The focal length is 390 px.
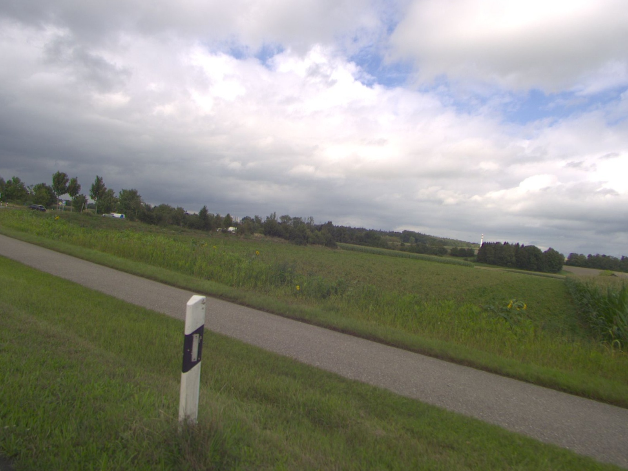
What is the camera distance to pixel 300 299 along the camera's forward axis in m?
10.4

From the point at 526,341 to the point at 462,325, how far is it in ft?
3.92

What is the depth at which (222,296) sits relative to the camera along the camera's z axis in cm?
992

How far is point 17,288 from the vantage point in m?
7.09

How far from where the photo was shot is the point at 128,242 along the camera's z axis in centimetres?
1615

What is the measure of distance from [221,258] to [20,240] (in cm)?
1177

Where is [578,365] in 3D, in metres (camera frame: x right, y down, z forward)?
(4.90, 2.32, 7.23)

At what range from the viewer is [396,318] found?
31.0 ft

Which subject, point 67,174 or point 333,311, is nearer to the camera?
point 333,311

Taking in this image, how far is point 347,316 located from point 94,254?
35.0 feet

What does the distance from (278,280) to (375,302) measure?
3.59 m

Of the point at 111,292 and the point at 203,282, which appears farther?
the point at 203,282

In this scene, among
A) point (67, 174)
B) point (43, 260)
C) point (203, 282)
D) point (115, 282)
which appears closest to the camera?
point (115, 282)

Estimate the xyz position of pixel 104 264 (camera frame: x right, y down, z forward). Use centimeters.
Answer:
(-717, 96, 1313)

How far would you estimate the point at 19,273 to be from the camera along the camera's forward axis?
8.59 meters

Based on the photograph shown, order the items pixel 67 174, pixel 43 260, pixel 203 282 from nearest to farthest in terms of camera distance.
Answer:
pixel 203 282, pixel 43 260, pixel 67 174

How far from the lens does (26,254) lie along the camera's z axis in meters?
13.0

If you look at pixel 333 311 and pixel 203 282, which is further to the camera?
pixel 203 282

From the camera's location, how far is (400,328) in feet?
27.8

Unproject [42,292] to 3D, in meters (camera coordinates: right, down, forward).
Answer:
(-4.98, 1.01, 6.99)

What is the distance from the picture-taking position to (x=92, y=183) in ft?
239

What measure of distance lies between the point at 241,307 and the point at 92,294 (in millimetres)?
3089

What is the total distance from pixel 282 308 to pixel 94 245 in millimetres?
11323
